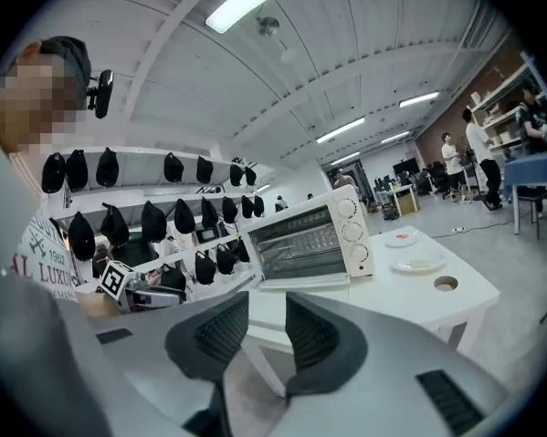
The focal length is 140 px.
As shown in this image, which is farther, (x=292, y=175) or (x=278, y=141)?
(x=292, y=175)

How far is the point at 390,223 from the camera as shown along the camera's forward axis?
3114mm

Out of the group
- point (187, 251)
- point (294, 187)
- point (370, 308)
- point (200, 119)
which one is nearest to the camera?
point (370, 308)

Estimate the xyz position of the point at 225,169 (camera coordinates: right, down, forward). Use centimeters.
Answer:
(-59.5, -61.3, 159.8)

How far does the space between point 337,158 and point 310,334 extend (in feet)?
19.91

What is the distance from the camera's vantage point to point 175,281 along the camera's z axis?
64.5cm

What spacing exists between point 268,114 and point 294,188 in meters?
3.16

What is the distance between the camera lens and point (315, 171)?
4880 mm

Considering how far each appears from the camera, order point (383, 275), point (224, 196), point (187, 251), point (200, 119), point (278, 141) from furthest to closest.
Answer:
point (278, 141)
point (200, 119)
point (224, 196)
point (187, 251)
point (383, 275)

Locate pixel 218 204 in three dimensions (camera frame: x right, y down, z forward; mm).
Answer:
(-582, -148, 1401)

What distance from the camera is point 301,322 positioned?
7.8cm

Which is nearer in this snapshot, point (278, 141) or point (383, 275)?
point (383, 275)

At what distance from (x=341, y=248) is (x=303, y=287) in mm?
192

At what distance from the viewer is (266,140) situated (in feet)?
9.94

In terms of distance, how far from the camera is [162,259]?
700 mm

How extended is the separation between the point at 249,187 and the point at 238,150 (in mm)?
1408

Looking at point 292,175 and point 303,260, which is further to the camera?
point 292,175

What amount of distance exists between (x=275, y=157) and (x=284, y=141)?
0.70 m

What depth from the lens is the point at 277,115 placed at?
2.06 m

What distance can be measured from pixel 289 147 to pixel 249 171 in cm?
266.9

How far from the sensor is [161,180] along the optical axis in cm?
119.4

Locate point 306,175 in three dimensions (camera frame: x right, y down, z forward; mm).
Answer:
(1221, -1593, 4943)

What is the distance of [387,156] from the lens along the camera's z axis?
14.419ft
